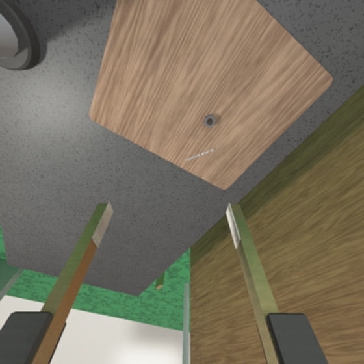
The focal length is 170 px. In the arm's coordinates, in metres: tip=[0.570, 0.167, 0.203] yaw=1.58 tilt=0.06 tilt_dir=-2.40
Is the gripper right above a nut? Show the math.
Nut: at (212, 123)
Going straight down, the gripper lands at: (180, 126)
Error right in the image ≈ 0.059 m
Error up in the image ≈ 0.010 m
Image right, in the arm's axes = (cos(yaw), sin(yaw)) = (cos(1.58), sin(1.58)) = (-0.009, 1.000)
Image up, in the arm's axes = (-sin(yaw), cos(yaw)) = (-1.000, -0.009)
Move = error right * image right + error up * image up = 0.059 * (-0.009, 1.000) + 0.010 * (-1.000, -0.009) = (-0.011, 0.059) m
Goal = tip + move = (0.570, 0.167) + (-0.011, 0.059) = (0.559, 0.226) m
Distance to move = sqrt((-0.011)^2 + 0.059^2) = 0.060 m
Lined up (within 0.02 m)? 0.060 >= 0.02, so no
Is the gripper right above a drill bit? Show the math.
Drill bit: at (199, 154)
Going straight down, the gripper lands at: (180, 126)
Error right in the image ≈ 0.040 m
Error up in the image ≈ -0.059 m
Image right, in the arm's axes = (cos(yaw), sin(yaw)) = (cos(1.58), sin(1.58)) = (-0.009, 1.000)
Image up, in the arm's axes = (-sin(yaw), cos(yaw)) = (-1.000, -0.009)
Move = error right * image right + error up * image up = 0.040 * (-0.009, 1.000) + (-0.059) * (-1.000, -0.009) = (0.059, 0.041) m
Goal = tip + move = (0.570, 0.167) + (0.059, 0.041) = (0.629, 0.208) m
Distance to move = sqrt(0.059^2 + 0.041^2) = 0.072 m
Lined up (within 0.02 m)? 0.072 >= 0.02, so no
